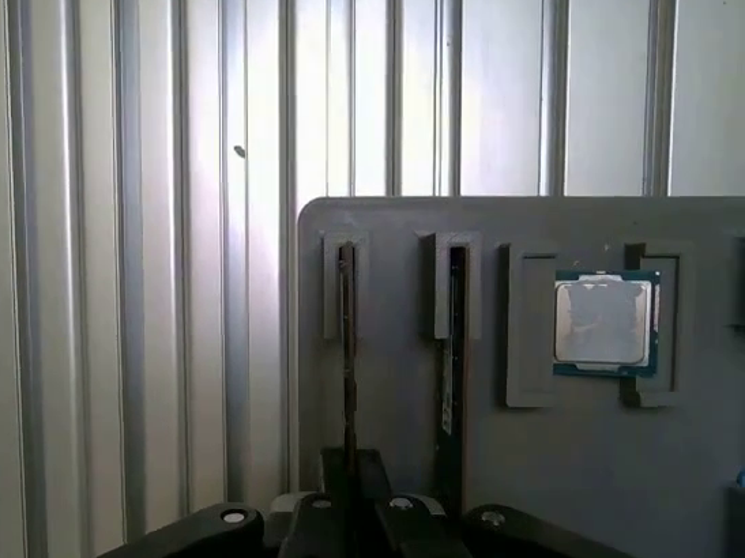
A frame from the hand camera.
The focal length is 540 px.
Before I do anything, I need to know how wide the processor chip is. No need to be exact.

Roughly 33 mm.

